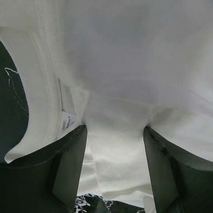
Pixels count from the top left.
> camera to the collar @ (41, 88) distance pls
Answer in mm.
That's 145 millimetres.
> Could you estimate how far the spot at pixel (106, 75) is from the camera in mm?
Roughly 123 millimetres from the viewpoint.
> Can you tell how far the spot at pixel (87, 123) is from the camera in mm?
Roughly 148 millimetres from the viewpoint.
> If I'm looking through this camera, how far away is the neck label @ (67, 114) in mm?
That's 156 millimetres.
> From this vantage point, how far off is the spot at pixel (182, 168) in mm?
Looks like 63 millimetres.
